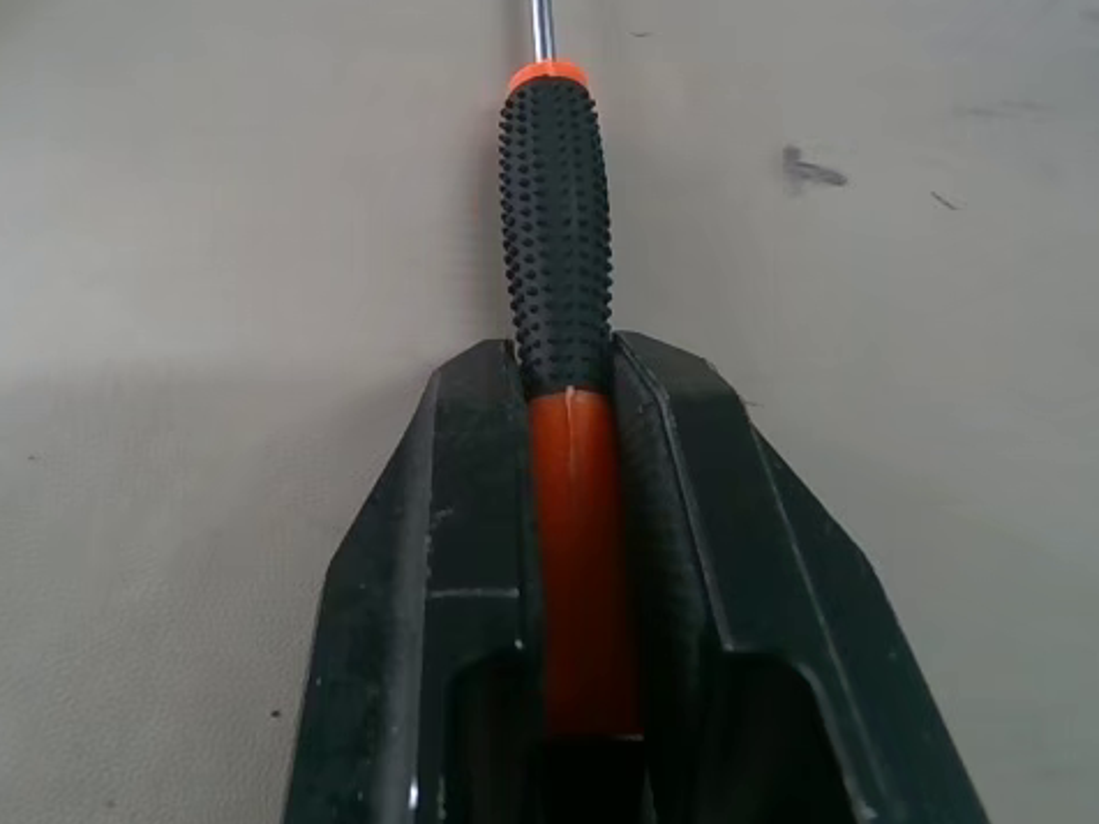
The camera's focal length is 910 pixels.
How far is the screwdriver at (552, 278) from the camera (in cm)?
9.8
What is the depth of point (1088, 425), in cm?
10.2
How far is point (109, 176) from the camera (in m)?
0.119
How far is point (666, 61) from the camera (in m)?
0.126
